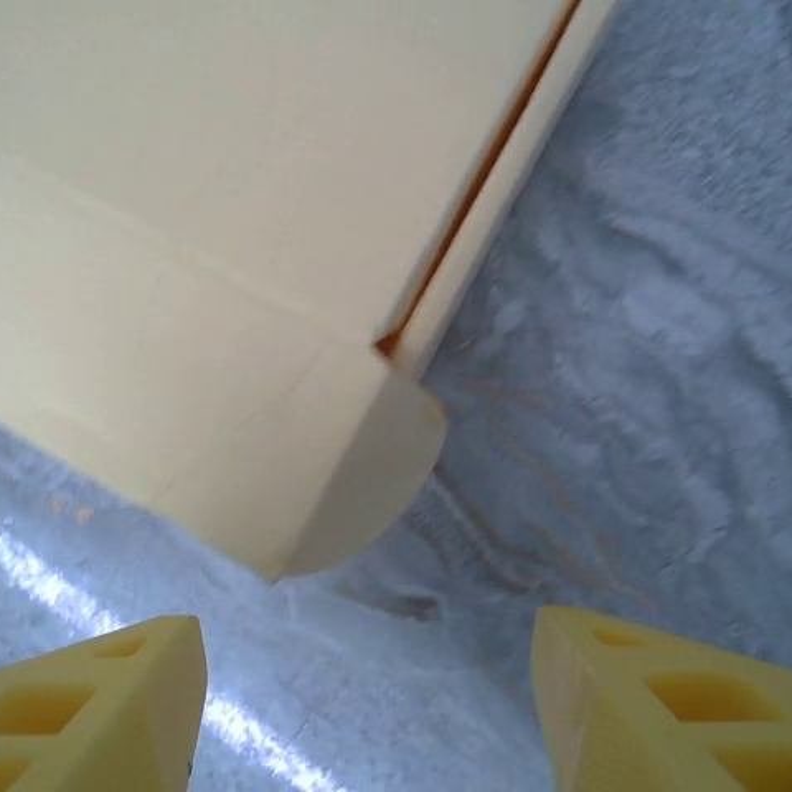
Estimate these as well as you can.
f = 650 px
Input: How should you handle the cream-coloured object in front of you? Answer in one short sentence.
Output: Grip it gently by its edge so that its smooth surface isn't scratched or dented.
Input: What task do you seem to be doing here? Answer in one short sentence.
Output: I seem to be moving my gripper towards the edge of a pale, box-like object, perhaps to grasp or open it.
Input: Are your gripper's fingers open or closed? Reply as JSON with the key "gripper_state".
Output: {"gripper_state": "open"}
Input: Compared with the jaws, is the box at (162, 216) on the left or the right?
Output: left
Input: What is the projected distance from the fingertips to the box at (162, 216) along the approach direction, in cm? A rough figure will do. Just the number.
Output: 4
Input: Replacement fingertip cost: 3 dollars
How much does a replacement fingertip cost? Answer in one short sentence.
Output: A replacement fingertip costs 3 dollars.
